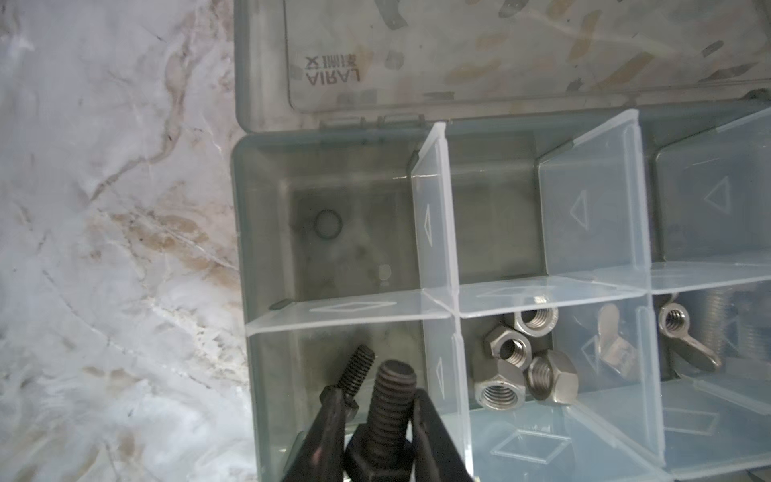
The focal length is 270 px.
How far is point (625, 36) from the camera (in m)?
0.159
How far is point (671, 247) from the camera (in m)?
0.152
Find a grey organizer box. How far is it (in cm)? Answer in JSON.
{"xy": [413, 226], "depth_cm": 14.7}
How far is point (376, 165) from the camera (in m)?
0.138
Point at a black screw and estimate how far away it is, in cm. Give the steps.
Position in the image: (389, 414)
Opposite edges: (369, 410), (409, 418)
Size in the image = sqrt((409 - 369)**2 + (418 - 410)**2) = 41 px
Physical size ~ 1.2 cm
Distance from the camera = focal length * physical size / size in the image = 270 * 1.2 / 41 = 7.9 cm
